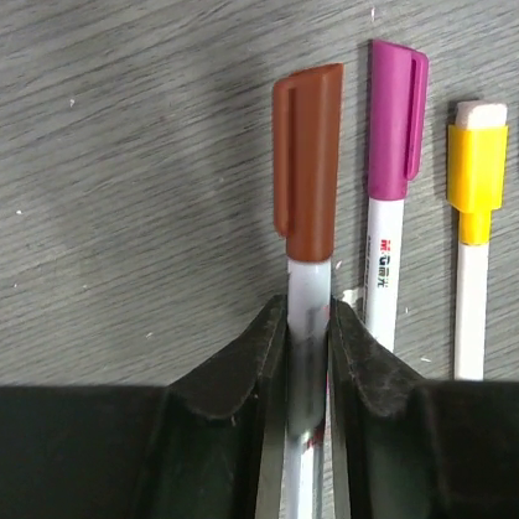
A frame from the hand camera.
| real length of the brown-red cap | 3.8 cm |
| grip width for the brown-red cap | 1.3 cm |
